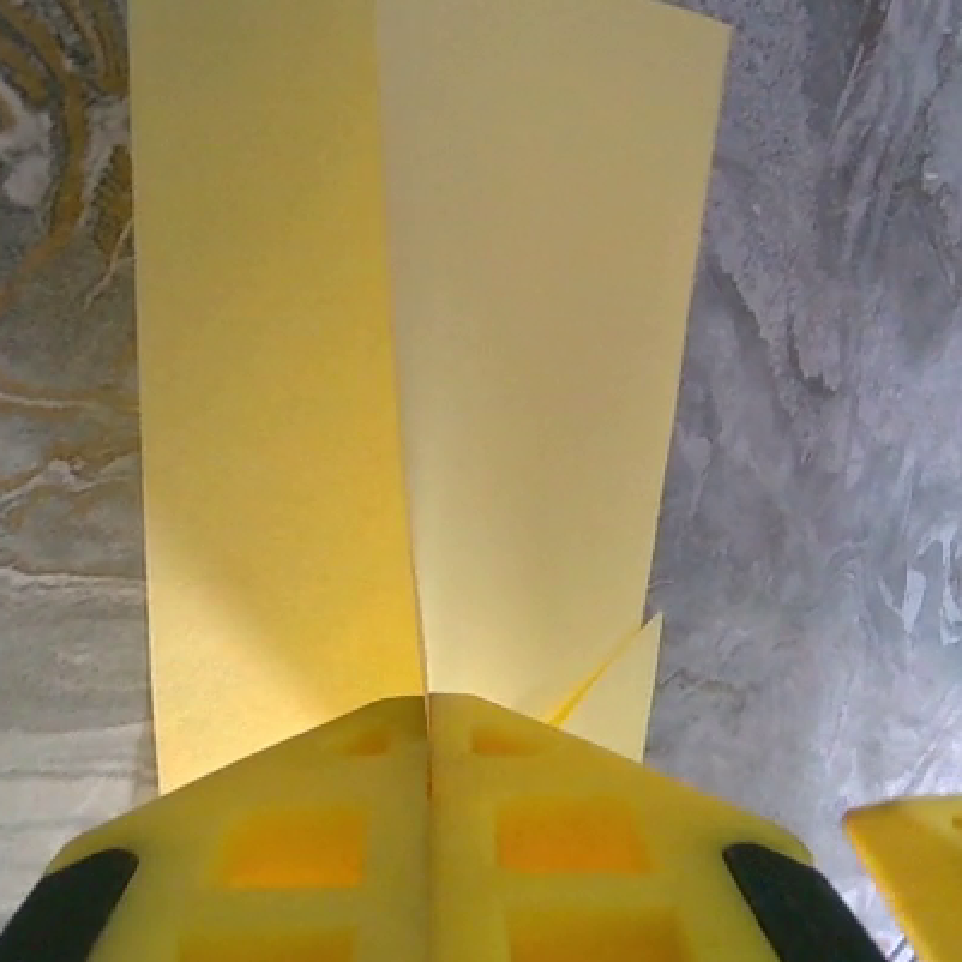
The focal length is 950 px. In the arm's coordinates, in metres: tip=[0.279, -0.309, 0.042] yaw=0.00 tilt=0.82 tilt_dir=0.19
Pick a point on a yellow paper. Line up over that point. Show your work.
Yellow paper: at (548, 104)
Going straight down, the gripper lands at: (258, 647)
Gap right in the picture ≈ 0.050 m
Gap up in the picture ≈ 0.060 m
Picture right, in the arm's axes = (cos(yaw), sin(yaw)) = (cos(0.00), sin(0.00)) = (1.000, 0.000)
Picture up, in the arm's axes = (-sin(yaw), cos(yaw)) = (0.000, 1.000)
Move = gap right × picture right + gap up × picture up = 0.050 × (1.000, 0.000) + 0.060 × (0.000, 1.000) = (0.050, 0.060) m
Goal = tip + move = (0.279, -0.309) + (0.050, 0.060) = (0.329, -0.249) m
Length of the move = √(0.050² + 0.060²) = 0.078 m
Lined up before the move (within 0.02 m)? 0.078 ≥ 0.02, so no
